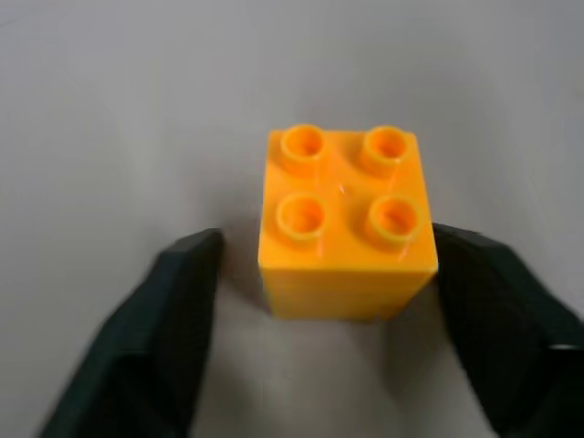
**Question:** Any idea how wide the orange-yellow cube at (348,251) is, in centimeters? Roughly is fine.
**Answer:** I'd put it at 3 cm.

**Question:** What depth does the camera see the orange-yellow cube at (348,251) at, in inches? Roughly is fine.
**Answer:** Close to 3 in.

